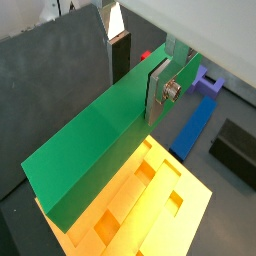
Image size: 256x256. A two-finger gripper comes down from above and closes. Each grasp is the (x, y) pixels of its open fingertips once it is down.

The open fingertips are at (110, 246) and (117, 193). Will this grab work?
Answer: No

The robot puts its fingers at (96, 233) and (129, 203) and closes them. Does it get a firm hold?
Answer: No

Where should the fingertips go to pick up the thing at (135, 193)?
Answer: [[116, 186], [138, 213]]

